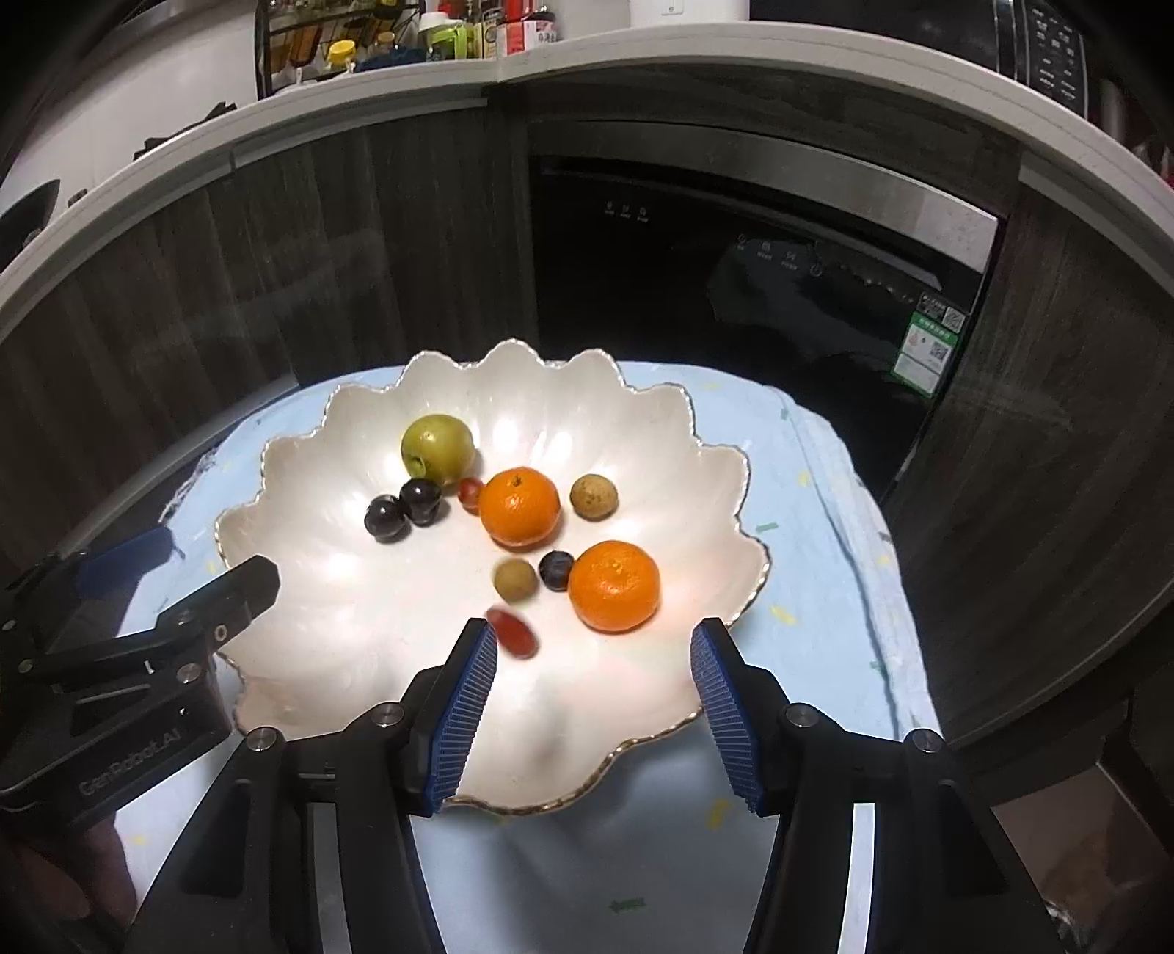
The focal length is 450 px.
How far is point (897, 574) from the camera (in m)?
0.243
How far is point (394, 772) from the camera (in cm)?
6.2
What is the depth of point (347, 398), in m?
0.265
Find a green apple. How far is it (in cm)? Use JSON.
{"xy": [438, 448], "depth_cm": 26.0}
